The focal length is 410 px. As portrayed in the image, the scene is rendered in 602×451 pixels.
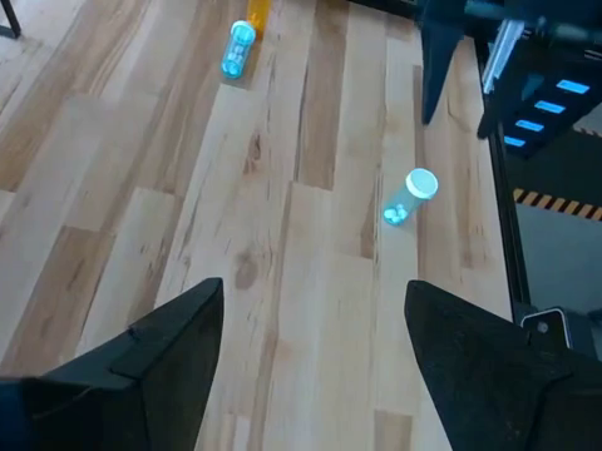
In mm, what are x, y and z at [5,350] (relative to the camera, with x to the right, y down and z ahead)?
(-204, 86, 269)

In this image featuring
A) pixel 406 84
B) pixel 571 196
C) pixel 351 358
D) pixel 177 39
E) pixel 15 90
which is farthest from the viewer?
pixel 571 196

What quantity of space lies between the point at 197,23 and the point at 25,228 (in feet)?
0.962

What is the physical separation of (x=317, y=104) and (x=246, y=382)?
11.57 inches

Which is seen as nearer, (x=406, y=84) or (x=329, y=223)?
(x=329, y=223)

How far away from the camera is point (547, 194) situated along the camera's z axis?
1.653 m

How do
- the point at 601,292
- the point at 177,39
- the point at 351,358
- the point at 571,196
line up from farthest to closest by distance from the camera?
the point at 571,196 > the point at 601,292 > the point at 177,39 > the point at 351,358

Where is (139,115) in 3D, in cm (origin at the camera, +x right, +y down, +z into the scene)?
(-15.4, -10.5, 38.2)

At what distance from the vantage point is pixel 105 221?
328mm

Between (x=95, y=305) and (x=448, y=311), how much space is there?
28.3 centimetres

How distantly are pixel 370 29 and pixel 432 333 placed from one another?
519mm

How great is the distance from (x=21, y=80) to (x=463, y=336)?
0.439 meters

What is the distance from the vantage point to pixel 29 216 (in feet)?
1.029

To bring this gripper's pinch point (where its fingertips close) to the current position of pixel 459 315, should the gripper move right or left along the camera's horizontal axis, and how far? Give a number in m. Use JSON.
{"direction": "right", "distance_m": 0.027}

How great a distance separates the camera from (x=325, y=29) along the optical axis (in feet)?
1.658

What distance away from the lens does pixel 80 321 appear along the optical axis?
0.950 feet

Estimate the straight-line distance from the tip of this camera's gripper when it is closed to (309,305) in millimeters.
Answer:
234

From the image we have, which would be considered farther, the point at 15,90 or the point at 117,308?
the point at 15,90

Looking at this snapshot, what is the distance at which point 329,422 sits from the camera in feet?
0.989

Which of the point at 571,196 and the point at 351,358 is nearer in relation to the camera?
the point at 351,358

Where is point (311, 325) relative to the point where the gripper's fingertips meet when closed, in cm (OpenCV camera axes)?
(0.2, 6.1, 22.2)

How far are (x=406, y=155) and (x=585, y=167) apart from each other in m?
1.756

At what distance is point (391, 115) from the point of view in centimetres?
46.4

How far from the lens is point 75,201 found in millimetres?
329

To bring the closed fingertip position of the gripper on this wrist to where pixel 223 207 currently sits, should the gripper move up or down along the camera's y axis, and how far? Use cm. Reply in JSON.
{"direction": "up", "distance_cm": 3.6}

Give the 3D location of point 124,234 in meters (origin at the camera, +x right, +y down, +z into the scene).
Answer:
(-0.144, 0.008, 0.326)

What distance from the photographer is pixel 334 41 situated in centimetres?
49.8
